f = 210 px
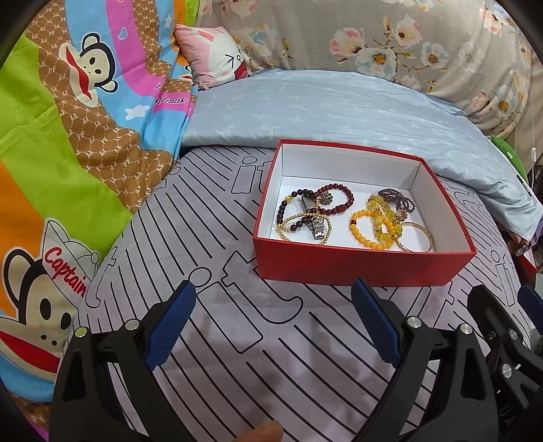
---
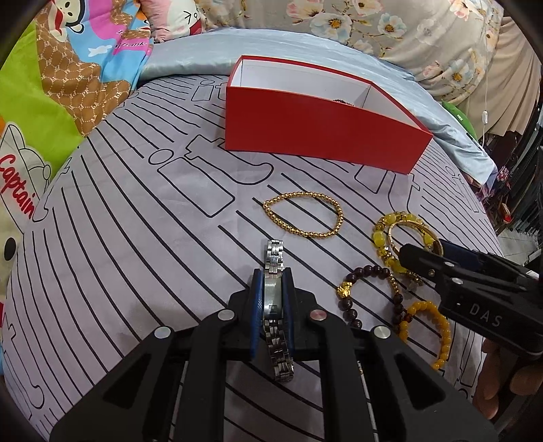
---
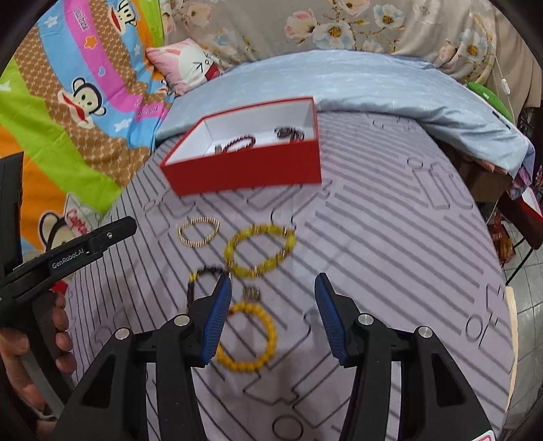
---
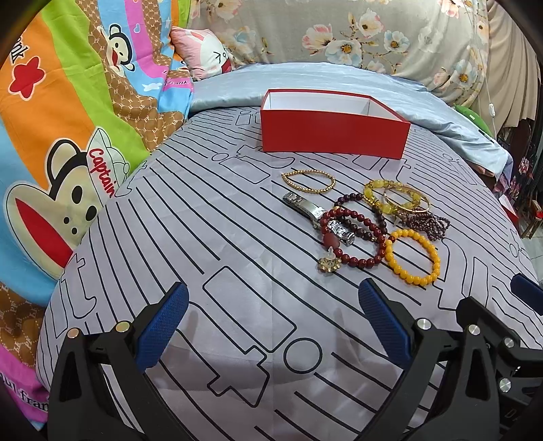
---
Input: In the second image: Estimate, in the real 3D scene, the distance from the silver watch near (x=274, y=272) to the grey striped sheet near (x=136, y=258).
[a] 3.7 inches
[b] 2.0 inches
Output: [a] 3.7 inches
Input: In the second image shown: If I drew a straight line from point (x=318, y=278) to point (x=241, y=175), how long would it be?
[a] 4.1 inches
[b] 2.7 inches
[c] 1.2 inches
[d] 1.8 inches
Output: [a] 4.1 inches
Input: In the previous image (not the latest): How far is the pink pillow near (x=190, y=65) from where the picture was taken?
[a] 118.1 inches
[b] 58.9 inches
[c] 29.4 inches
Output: [c] 29.4 inches
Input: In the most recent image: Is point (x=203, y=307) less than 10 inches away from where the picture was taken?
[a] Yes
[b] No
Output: [a] Yes
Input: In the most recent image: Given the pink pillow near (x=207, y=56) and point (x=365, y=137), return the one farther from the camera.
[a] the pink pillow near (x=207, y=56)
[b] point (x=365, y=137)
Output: [a] the pink pillow near (x=207, y=56)
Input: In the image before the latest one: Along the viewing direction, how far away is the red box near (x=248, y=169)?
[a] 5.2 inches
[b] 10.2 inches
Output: [b] 10.2 inches
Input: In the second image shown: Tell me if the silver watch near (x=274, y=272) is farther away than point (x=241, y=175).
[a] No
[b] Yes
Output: [a] No
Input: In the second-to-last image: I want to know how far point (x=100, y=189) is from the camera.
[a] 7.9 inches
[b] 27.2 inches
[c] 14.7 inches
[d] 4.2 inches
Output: [c] 14.7 inches
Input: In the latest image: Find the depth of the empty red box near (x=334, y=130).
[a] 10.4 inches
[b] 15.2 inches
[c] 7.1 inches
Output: [a] 10.4 inches
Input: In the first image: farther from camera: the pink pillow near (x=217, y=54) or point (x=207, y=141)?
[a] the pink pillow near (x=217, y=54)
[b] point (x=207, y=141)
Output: [a] the pink pillow near (x=217, y=54)
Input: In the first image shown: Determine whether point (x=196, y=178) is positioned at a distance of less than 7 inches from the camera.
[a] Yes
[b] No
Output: [b] No
